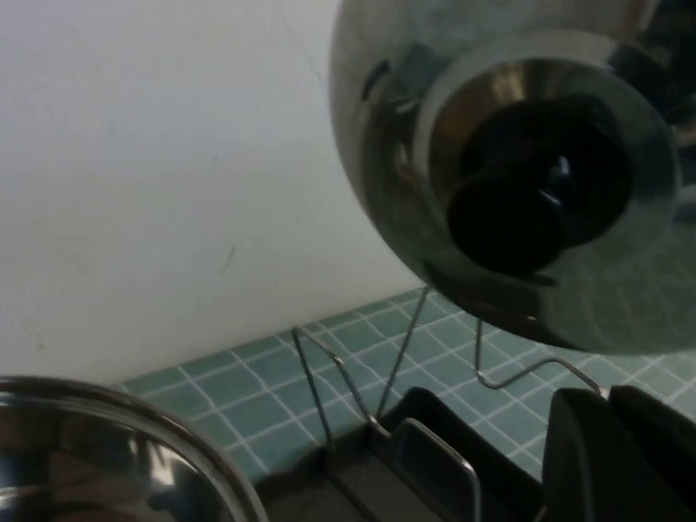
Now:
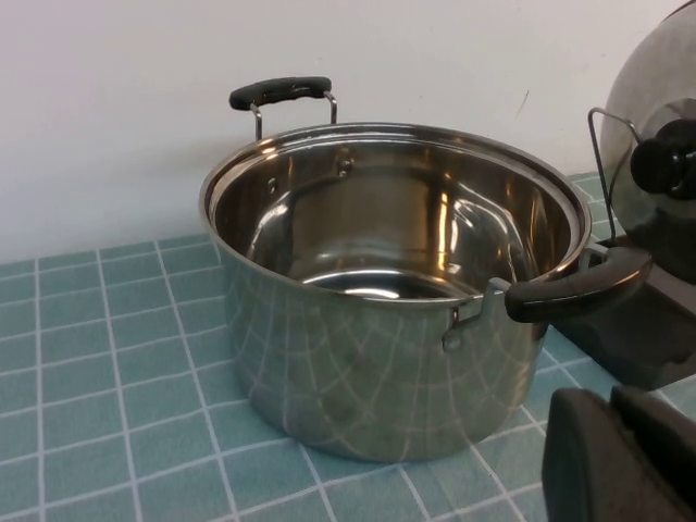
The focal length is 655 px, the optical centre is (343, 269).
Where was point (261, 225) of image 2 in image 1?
out of view
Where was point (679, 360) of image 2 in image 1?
out of view
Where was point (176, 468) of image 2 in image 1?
out of view
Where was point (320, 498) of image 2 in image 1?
out of view
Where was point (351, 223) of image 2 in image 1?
out of view
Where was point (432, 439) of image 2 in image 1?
out of view
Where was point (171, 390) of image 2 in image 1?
out of view
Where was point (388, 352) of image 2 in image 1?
out of view
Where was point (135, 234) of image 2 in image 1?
out of view
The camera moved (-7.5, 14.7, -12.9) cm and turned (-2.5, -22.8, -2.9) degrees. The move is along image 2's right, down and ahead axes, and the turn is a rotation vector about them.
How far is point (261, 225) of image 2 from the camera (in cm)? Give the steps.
Same point in image 1: out of view, so can't triangulate
Depth by eye ≈ 49.2 cm
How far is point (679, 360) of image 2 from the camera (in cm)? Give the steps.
Same point in image 1: out of view, so can't triangulate
Depth by eye ≈ 49.6 cm
